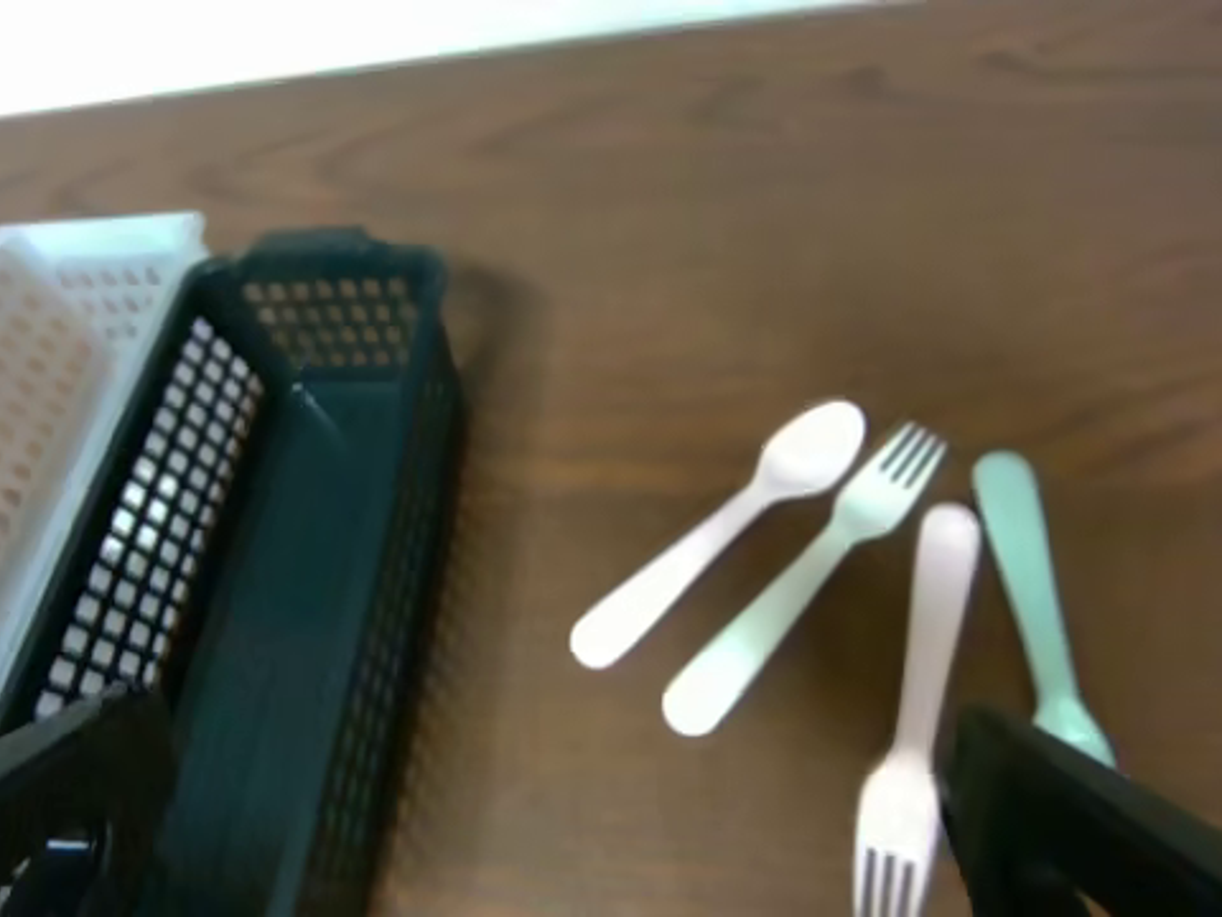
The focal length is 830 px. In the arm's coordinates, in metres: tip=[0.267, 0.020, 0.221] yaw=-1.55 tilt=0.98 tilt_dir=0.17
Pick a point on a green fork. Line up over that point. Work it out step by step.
Green fork: pixel (803, 584)
Where the gripper would land: (695, 884)
Error right in the image ~ 0.051 m
Error up in the image ~ 0.108 m
Image right, in the arm's axes = (cos(yaw), sin(yaw)) = (cos(-1.55), sin(-1.55)) = (0.021, -1.000)
Image up, in the arm's axes = (-sin(yaw), cos(yaw)) = (1.000, 0.021)
Move = error right * image right + error up * image up = 0.051 * (0.021, -1.000) + 0.108 * (1.000, 0.021) = (0.109, -0.049) m
New position = tip + move = (0.267, 0.020) + (0.109, -0.049) = (0.376, -0.029) m
Length of the move = sqrt(0.109**2 + (-0.049)**2) = 0.120 m
Lined up to begin with (within 0.02 m)? 0.120 >= 0.02, so no
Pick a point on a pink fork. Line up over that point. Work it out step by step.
Pink fork: pixel (917, 673)
Where the gripper would land: (695, 884)
Error right in the image ~ 0.087 m
Error up in the image ~ 0.069 m
Image right, in the arm's axes = (cos(yaw), sin(yaw)) = (cos(-1.55), sin(-1.55)) = (0.021, -1.000)
Image up, in the arm's axes = (-sin(yaw), cos(yaw)) = (1.000, 0.021)
Move = error right * image right + error up * image up = 0.087 * (0.021, -1.000) + 0.069 * (1.000, 0.021) = (0.071, -0.086) m
New position = tip + move = (0.267, 0.020) + (0.071, -0.086) = (0.338, -0.066) m
Length of the move = sqrt(0.071**2 + (-0.086)**2) = 0.112 m
Lined up to begin with (within 0.02 m)? 0.112 >= 0.02, so no
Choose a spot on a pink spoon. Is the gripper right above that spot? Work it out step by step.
Pink spoon: pixel (726, 533)
Where the gripper would land: (695, 884)
Error right in the image ~ 0.023 m
Error up in the image ~ 0.133 m
Image right, in the arm's axes = (cos(yaw), sin(yaw)) = (cos(-1.55), sin(-1.55)) = (0.021, -1.000)
Image up, in the arm's axes = (-sin(yaw), cos(yaw)) = (1.000, 0.021)
Move = error right * image right + error up * image up = 0.023 * (0.021, -1.000) + 0.133 * (1.000, 0.021) = (0.133, -0.020) m
New position = tip + move = (0.267, 0.020) + (0.133, -0.020) = (0.400, 0.000) m
Length of the move = sqrt(0.133**2 + (-0.020)**2) = 0.134 m
Lined up (within 0.02 m)? 0.134 >= 0.02, so no
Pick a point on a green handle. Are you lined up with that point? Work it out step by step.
Green handle: pixel (1032, 599)
Where the gripper would land: (695, 884)
Error right in the image ~ 0.134 m
Error up in the image ~ 0.094 m
Image right, in the arm's axes = (cos(yaw), sin(yaw)) = (cos(-1.55), sin(-1.55)) = (0.021, -1.000)
Image up, in the arm's axes = (-sin(yaw), cos(yaw)) = (1.000, 0.021)
Move = error right * image right + error up * image up = 0.134 * (0.021, -1.000) + 0.094 * (1.000, 0.021) = (0.097, -0.132) m
New position = tip + move = (0.267, 0.020) + (0.097, -0.132) = (0.364, -0.112) m
Length of the move = sqrt(0.097**2 + (-0.132)**2) = 0.164 m
Lined up (within 0.02 m)? 0.164 >= 0.02, so no
